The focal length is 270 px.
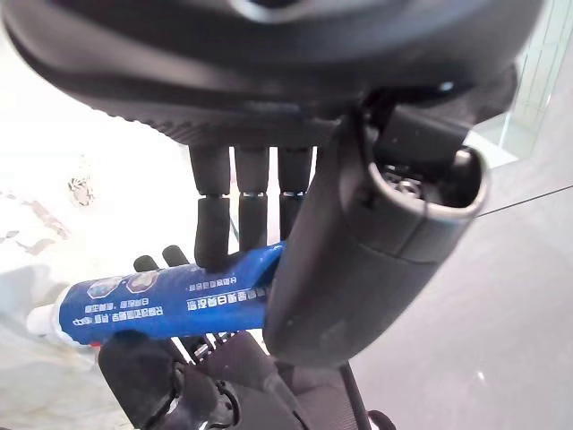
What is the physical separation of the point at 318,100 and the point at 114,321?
0.141m

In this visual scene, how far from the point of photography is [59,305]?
0.471ft

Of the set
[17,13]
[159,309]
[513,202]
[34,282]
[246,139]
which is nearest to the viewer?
[17,13]

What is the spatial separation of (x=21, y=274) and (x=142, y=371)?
4.56 inches

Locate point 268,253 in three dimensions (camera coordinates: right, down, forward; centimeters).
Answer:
(-0.8, 1.3, 11.9)

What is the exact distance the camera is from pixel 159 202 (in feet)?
1.652

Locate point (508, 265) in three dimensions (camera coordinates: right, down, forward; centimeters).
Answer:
(68.8, 12.8, 84.3)

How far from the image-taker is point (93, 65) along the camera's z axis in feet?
0.158

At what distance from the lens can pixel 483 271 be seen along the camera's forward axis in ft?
2.821

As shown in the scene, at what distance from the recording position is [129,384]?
12.1 centimetres

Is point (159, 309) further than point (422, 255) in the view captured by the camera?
Yes

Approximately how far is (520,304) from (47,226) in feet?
3.747

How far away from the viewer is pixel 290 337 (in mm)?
80

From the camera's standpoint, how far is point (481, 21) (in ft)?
0.129

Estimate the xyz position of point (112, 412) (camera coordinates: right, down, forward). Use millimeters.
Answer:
(-153, 165, 238)

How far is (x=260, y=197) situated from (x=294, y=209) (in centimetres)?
2.4

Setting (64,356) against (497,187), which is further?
(497,187)

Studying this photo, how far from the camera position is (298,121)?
0.063 meters

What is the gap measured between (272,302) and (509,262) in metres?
1.032

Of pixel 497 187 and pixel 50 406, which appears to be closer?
pixel 50 406

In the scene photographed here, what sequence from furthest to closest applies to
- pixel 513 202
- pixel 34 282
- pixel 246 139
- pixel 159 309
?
pixel 513 202 → pixel 34 282 → pixel 159 309 → pixel 246 139

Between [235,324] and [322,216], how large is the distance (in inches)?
3.17

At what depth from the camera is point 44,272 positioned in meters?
0.186
